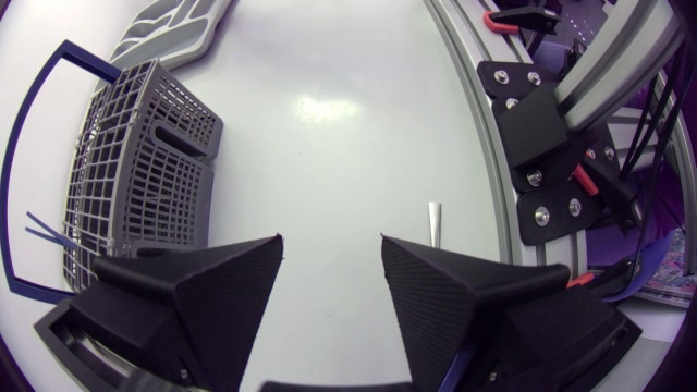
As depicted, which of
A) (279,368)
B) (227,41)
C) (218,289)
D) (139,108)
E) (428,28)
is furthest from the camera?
(227,41)

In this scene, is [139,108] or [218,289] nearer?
[218,289]

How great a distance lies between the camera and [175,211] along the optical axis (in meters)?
0.183

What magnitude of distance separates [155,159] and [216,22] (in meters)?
0.265

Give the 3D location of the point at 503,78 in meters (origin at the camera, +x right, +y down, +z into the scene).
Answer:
(0.141, -0.084, 0.163)

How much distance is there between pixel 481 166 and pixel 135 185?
0.944 ft

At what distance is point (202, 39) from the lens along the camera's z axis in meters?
0.275

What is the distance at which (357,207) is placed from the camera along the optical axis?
20.8 centimetres

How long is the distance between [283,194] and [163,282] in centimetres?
18.7

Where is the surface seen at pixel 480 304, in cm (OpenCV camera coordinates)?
(2.8, 2.5, 3.8)

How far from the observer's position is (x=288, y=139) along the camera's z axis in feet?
0.780

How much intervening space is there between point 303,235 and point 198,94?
24.1 cm

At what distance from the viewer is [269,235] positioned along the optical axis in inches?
8.49

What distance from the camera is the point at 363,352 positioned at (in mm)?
173

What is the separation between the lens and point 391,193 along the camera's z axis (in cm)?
20.6

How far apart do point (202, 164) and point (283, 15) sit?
0.242 metres

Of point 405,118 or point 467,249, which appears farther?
point 405,118

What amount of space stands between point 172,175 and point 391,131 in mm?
202

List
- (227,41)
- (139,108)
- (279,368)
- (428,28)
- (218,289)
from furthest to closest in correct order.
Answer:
1. (227,41)
2. (428,28)
3. (279,368)
4. (139,108)
5. (218,289)

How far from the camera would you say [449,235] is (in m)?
0.187

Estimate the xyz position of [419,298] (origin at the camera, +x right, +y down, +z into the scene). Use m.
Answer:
(0.025, 0.037, 0.066)

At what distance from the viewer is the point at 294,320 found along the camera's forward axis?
191mm

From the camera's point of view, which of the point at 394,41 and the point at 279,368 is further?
the point at 394,41
